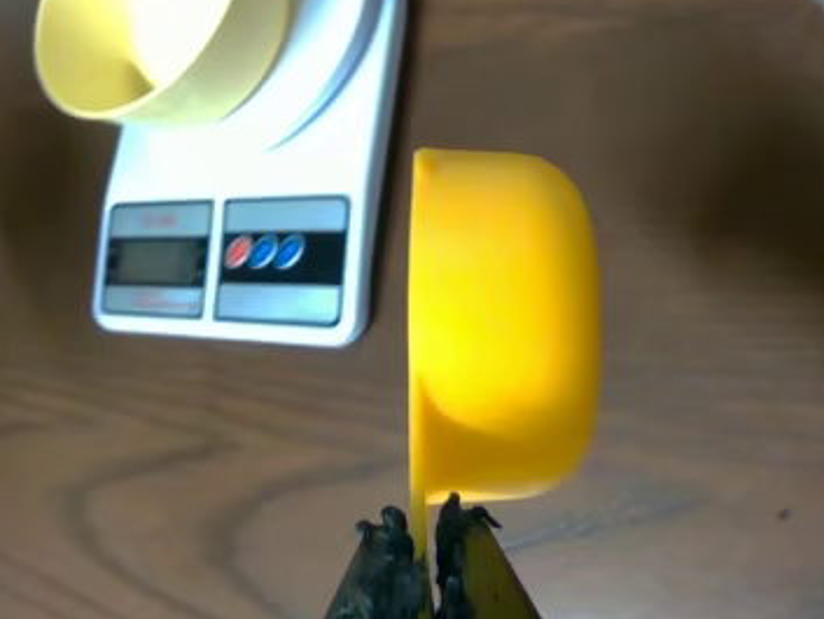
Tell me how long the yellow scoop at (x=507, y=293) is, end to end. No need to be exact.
~0.05m

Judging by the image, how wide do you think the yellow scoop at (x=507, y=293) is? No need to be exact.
~0.03m

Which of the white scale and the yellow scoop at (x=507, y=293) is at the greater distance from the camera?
the white scale

